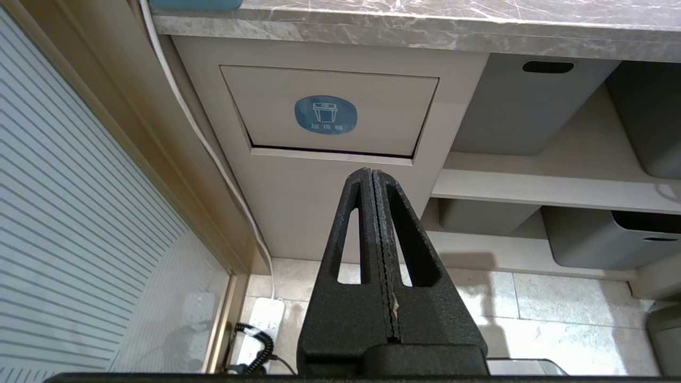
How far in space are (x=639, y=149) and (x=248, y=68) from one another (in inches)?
33.64

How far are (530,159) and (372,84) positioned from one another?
0.494 metres

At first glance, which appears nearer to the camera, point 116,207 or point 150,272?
point 116,207

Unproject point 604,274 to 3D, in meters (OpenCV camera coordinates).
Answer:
(0.821, 0.248, 1.081)

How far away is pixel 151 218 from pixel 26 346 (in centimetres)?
23.9

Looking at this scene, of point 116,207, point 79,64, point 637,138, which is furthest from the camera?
point 637,138

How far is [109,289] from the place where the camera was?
511 mm

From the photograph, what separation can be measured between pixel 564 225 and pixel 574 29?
83.3 cm

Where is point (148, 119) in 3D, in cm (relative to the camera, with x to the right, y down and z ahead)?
(-27.8, -11.0, 50.9)

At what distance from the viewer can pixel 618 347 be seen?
1.016 metres

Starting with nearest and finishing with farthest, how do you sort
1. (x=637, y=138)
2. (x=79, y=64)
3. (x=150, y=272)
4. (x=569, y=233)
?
(x=79, y=64) < (x=150, y=272) < (x=637, y=138) < (x=569, y=233)

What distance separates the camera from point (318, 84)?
1.640 ft

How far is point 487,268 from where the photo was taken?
3.634 feet

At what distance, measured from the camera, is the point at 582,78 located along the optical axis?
0.585m

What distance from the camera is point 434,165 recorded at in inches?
25.33

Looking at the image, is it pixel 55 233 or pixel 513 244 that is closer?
pixel 55 233

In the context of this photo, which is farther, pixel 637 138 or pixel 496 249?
pixel 496 249

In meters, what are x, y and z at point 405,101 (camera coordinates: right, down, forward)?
(0.096, -0.138, 0.517)

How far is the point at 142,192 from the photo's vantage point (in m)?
0.556

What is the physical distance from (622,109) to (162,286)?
3.577 feet

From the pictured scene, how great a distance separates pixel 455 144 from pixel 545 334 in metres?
0.683

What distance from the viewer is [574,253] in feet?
3.286

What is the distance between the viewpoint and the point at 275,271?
113.9cm
